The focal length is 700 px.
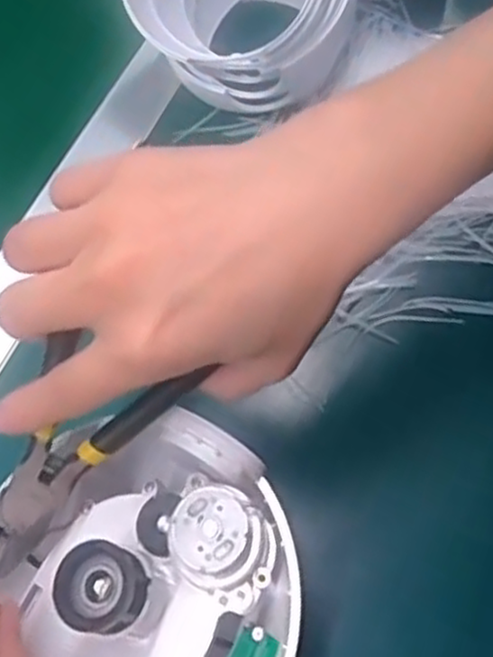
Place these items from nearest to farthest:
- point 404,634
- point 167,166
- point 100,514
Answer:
point 167,166, point 100,514, point 404,634

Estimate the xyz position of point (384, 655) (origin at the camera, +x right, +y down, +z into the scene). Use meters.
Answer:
(0.063, 0.142, 0.361)

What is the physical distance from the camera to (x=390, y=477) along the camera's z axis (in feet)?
1.246

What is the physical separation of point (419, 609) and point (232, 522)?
161mm

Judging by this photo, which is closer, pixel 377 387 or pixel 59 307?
pixel 59 307

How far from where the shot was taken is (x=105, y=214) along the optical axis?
0.677 feet

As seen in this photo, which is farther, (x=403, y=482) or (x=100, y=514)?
(x=403, y=482)

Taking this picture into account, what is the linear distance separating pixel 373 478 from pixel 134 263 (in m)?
0.224

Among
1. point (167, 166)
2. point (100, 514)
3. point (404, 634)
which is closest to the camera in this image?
point (167, 166)

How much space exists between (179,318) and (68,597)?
93 millimetres

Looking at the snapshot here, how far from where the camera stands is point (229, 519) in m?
0.249

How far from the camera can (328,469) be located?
0.380 metres

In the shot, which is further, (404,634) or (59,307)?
(404,634)

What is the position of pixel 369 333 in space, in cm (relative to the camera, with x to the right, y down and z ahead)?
(6.5, -0.1, 37.5)

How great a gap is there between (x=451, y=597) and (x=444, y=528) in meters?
0.029

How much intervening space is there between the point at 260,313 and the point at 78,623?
0.341 feet

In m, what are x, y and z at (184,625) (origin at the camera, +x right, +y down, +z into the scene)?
(-0.021, 0.096, 0.267)

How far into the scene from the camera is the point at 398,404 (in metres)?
0.379

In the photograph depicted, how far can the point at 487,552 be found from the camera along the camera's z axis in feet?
1.216

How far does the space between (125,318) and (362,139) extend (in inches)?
3.48

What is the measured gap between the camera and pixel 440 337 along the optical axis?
1.224 ft

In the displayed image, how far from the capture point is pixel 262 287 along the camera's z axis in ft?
0.682

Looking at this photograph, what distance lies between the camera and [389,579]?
0.372 metres
